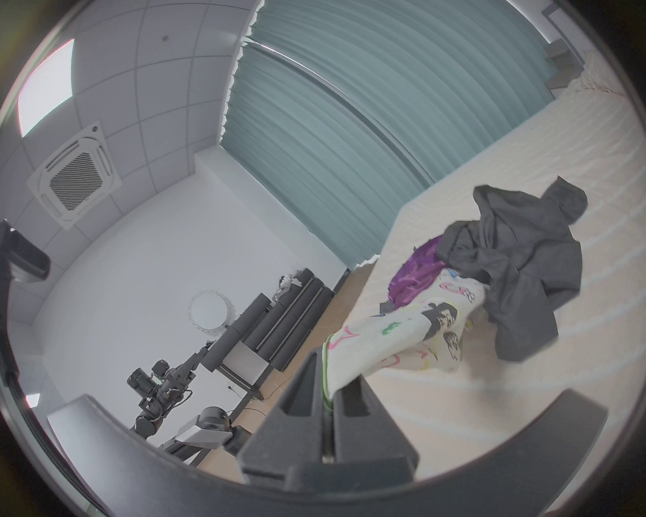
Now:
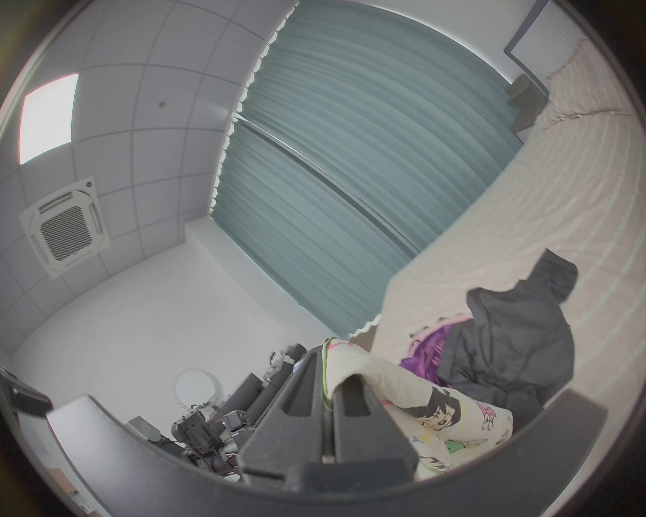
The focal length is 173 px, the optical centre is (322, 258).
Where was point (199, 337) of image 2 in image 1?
[212, 261]
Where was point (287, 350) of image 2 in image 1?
[295, 274]
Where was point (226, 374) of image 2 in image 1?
[237, 295]
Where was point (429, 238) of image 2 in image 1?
[445, 170]
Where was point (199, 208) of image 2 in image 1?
[208, 137]
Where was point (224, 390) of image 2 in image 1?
[235, 310]
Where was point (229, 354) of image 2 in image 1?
[241, 277]
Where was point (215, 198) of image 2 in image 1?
[225, 125]
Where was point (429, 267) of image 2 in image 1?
[442, 193]
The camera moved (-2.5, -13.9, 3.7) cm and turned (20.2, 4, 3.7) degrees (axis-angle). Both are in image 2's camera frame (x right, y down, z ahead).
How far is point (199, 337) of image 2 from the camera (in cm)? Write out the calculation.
In image 1: (212, 261)
Lens distortion: too large to triangulate
Depth ~ 172.3 cm
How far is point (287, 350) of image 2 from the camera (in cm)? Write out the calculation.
In image 1: (295, 274)
Lens distortion: too large to triangulate
Depth ~ 202.1 cm
